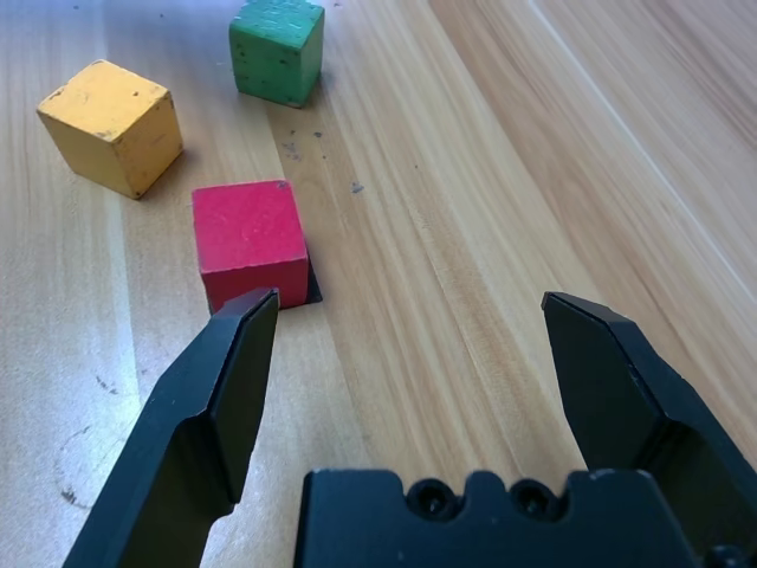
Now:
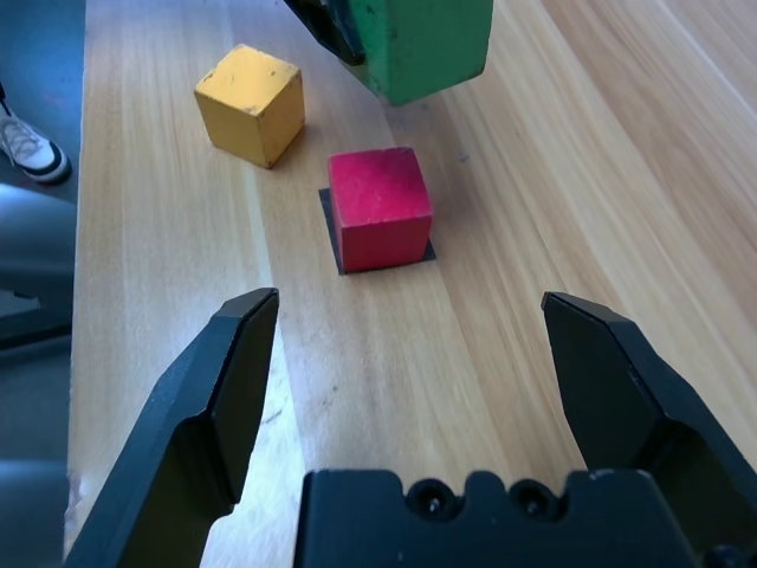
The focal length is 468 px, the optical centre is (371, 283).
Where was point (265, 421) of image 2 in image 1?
hidden
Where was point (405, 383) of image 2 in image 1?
[280, 446]
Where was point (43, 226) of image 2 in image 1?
out of view
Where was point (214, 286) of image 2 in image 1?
[59, 338]
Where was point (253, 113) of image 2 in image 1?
[108, 138]
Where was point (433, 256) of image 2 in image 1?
[319, 298]
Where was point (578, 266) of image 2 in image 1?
[474, 306]
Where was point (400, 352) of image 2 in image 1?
[276, 409]
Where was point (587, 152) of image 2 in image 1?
[485, 184]
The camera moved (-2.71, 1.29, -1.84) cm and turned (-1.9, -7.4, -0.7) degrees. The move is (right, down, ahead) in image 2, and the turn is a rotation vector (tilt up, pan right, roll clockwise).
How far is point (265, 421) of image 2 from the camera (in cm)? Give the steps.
Match in image 1: hidden, so can't triangulate
Depth ≈ 19.3 cm
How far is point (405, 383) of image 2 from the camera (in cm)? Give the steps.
Match in image 1: (280, 446)
Lens distortion: small
With the camera's turn undone = (280, 446) rotated by (1.9, 7.4, 0.7) degrees = (340, 426)
Parallax in x = 340 - 405 = -65 px
Pixels from centre = 340 - 371 = -31 px
Depth = (focal length × move right - pixels from centre × move ahead) / parallax = (468 × (-2.71) - (-31) × (-1.84)) / (-65) = (-1268.28 - 57.04) / (-65) = -1325.32 / (-65) = 20.4 cm
